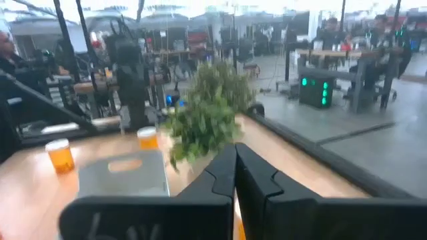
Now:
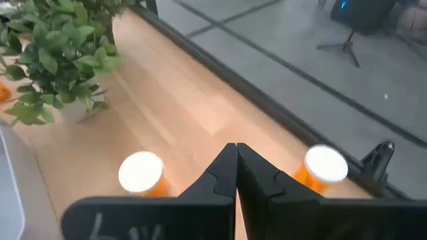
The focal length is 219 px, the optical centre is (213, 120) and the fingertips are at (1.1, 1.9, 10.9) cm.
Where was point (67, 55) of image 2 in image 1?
[212, 122]
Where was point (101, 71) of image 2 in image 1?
[229, 137]
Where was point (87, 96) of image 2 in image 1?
[216, 152]
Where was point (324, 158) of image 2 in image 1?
out of view
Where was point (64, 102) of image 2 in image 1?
[201, 153]
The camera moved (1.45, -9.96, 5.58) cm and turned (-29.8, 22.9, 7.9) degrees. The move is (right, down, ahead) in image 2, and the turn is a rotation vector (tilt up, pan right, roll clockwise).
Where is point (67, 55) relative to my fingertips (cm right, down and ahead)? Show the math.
Match in image 1: (212, 122)
Lens distortion: small
With the camera's turn undone = (212, 122) rotated by (29.8, -22.9, -7.9) degrees = (100, -3)
Parallax in y = -3 - 55 = -58 px
Pixels from centre = -3 - 120 = -123 px
Depth = (focal length * move down - pixels from centre * move ahead) / parallax = (219 * (-9.96) - (-123) * 5.58) / (-58) = (-2181.24 - (-686.34)) / (-58) = -1494.9 / (-58) = 25.8 cm
Right of the camera ≈ -17.4 cm
Down from the camera ≈ -7.8 cm
From the fingertips = (right, down, depth) - fingertips = (-17.4, -7.8, 25.8) - (1.1, 1.9, 10.9) = (-18.5, -9.7, 14.9) cm
Between the fingers? no
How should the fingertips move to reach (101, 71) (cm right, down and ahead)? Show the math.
Match in image 1: (229, 137)
Lens distortion: small
With the camera's turn undone = (229, 137) rotated by (29.8, -22.9, -7.9) degrees = (127, 16)
Parallax in y = 16 - 71 = -55 px
Pixels from centre = 16 - 120 = -104 px
Depth = (focal length * move down - pixels from centre * move ahead) / parallax = (219 * (-9.96) - (-104) * 5.58) / (-55) = (-2181.24 - (-580.32)) / (-55) = -1600.92 / (-55) = 29.1 cm
Right of the camera ≈ -15.0 cm
Down from the camera ≈ -6.7 cm
From the fingertips = (right, down, depth) - fingertips = (-15.0, -6.7, 29.1) - (1.1, 1.9, 10.9) = (-16.1, -8.6, 18.2) cm
Between the fingers? no
